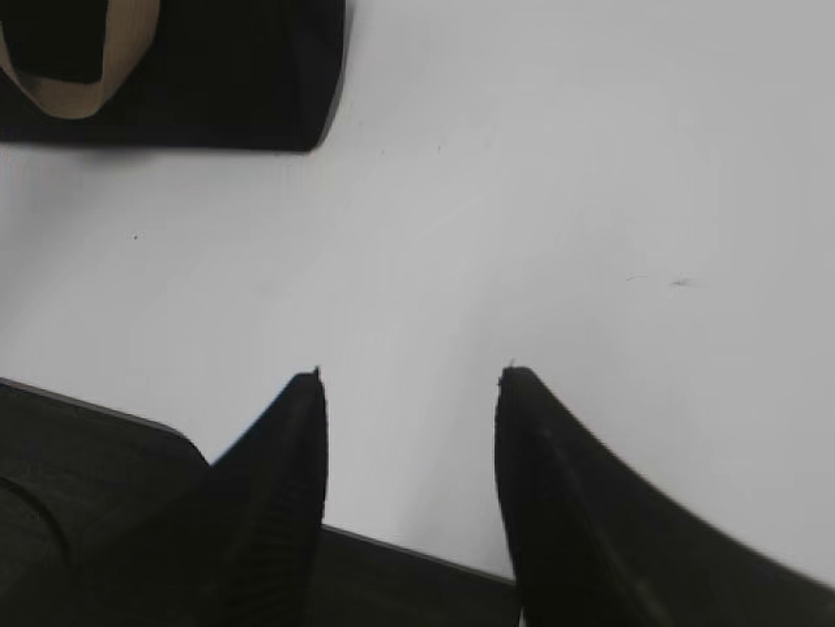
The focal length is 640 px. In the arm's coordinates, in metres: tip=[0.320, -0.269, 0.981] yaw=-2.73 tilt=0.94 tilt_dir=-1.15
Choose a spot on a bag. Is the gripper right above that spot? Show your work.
Bag: at (68, 52)
Spot straight below the gripper: (413, 562)
Gap right in the picture ≈ -0.191 m
Gap up in the picture ≈ 0.263 m
Picture right, in the arm's axes = (cos(yaw), sin(yaw)) = (cos(-2.73), sin(-2.73)) = (-0.916, -0.400)
Picture up, in the arm's axes = (-sin(yaw), cos(yaw)) = (0.400, -0.916)
Move = gap right × picture right + gap up × picture up = -0.191 × (-0.916, -0.400) + 0.263 × (0.400, -0.916) = (0.280, -0.165) m
Goal = tip + move = (0.320, -0.269) + (0.280, -0.165) = (0.600, -0.434) m
Length of the move = √(0.280² + (-0.165)²) = 0.325 m
Lined up (within 0.02 m)? 0.325 ≥ 0.02, so no
